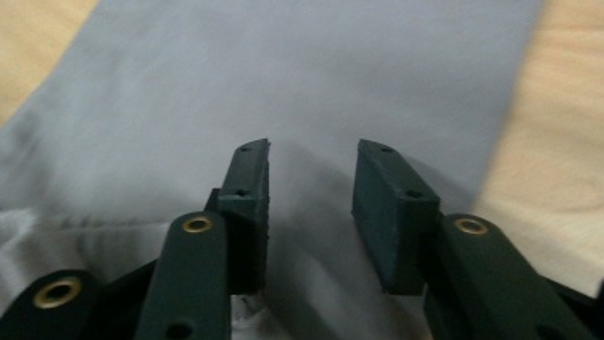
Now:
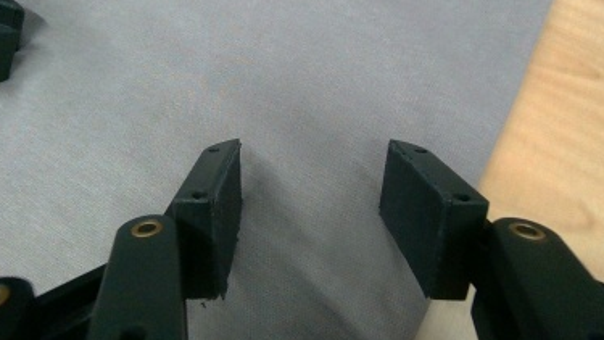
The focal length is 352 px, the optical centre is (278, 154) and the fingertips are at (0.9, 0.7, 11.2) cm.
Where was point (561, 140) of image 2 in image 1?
[569, 113]
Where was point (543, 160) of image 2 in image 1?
[549, 138]
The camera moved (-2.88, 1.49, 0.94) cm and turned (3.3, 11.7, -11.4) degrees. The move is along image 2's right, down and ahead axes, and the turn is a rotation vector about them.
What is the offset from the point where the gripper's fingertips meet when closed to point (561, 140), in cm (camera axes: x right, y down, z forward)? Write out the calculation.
Match in image 1: (569, 113)
Lens distortion: small
Corrected for the turn = (569, 113) rotated by (-3.3, -11.7, 11.4) degrees = (465, 181)
Parallax in x = 465 − 561 = -96 px
Pixels from centre = 465 − 278 = 187 px
Depth = (focal length × move right − pixels from centre × move ahead) / parallax = (352 × (-2.88) − 187 × 0.94) / (-96) = (-1013.76 − 175.78) / (-96) = -1189.54 / (-96) = 12.4 cm
Right of the camera = (x − centre x) × depth / focal length = (561 − 278) × 12.4 / 352 = 10.0 cm
Down from the camera = (y − centre y) × depth / focal length = (140 − 154) × 12.4 / 352 = -0.5 cm
From the fingertips = (right, down, depth) − fingertips = (10.0, -0.5, 12.4) − (0.9, 0.7, 11.2) = (9.1, -1.2, 1.2) cm
Would closing now pinch that exact spot? no
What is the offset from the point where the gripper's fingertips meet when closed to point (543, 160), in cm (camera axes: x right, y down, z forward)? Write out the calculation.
Match in image 1: (549, 138)
Lens distortion: small
Corrected for the turn = (549, 138) rotated by (-3.3, -11.7, 11.4) degrees = (446, 200)
Parallax in x = 446 − 543 = -97 px
Pixels from centre = 446 − 278 = 168 px
Depth = (focal length × move right − pixels from centre × move ahead) / parallax = (352 × (-2.88) − 168 × 0.94) / (-97) = (-1013.76 − 157.92) / (-97) = -1171.68 / (-97) = 12.1 cm
Right of the camera = (x − centre x) × depth / focal length = (543 − 278) × 12.1 / 352 = 9.1 cm
Down from the camera = (y − centre y) × depth / focal length = (160 − 154) × 12.1 / 352 = 0.2 cm
From the fingertips = (right, down, depth) − fingertips = (9.1, 0.2, 12.1) − (0.9, 0.7, 11.2) = (8.2, -0.5, 0.9) cm
Would closing now pinch that exact spot? no
